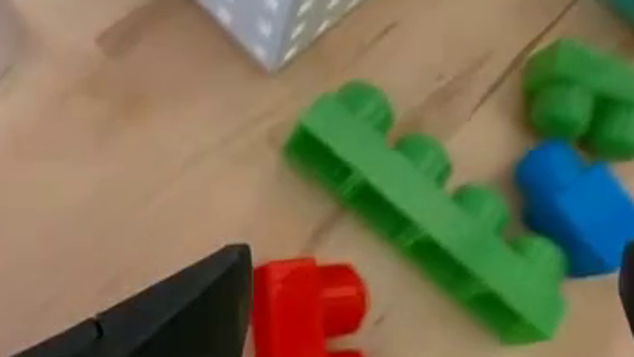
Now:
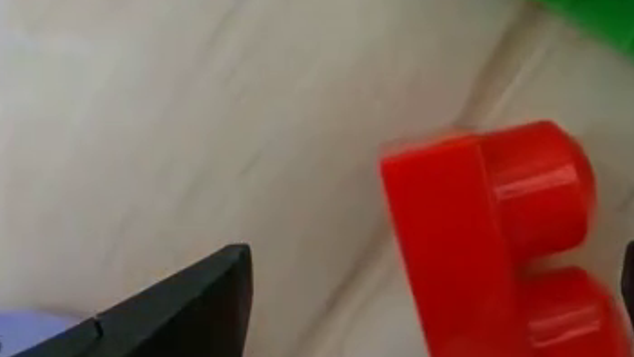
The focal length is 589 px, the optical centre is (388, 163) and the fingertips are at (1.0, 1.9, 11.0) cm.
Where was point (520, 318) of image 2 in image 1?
out of view
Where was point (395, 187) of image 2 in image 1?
[272, 280]
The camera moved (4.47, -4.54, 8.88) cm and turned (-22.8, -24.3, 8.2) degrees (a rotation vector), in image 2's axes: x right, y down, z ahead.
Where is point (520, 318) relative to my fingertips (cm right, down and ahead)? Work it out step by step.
Match in image 1: out of view, so can't triangulate
Depth ≈ 10.8 cm
Right of the camera = (x − centre x) × depth ÷ focal length = (520 − 388) × 10.8 ÷ 589 = 2.4 cm
Down from the camera = (y − centre y) × depth ÷ focal length = (318 − 163) × 10.8 ÷ 589 = 2.8 cm
Offset = (right, down, depth) − fingertips = (2.4, 2.8, 10.8) − (1.0, 1.9, 11.0) = (1.4, 0.9, -0.2) cm
Between the fingers? yes
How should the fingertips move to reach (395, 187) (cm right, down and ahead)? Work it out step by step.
Match in image 1: (272, 280)
Lens distortion: small
With the camera's turn undone = (272, 280) rotated by (22.8, 24.3, -8.2) degrees = (529, 37)
Disparity in y = 37 − 187 = -150 px
Pixels from centre = 37 − 163 = -126 px
Depth = (focal length × move down − pixels from centre × move ahead) ÷ disparity = (589 × (-4.54) − (-126) × 8.88) ÷ (-150) = (-2674.06 − (-1118.88)) ÷ (-150) = -1555.18 ÷ (-150) = 10.4 cm
Right of the camera = (x − centre x) × depth ÷ focal length = (395 − 388) × 10.4 ÷ 589 = 0.1 cm
Down from the camera = (y − centre y) × depth ÷ focal length = (187 − 163) × 10.4 ÷ 589 = 0.4 cm
Offset = (right, down, depth) − fingertips = (0.1, 0.4, 10.4) − (1.0, 1.9, 11.0) = (-0.9, -1.5, -0.6) cm
Between the fingers? maybe
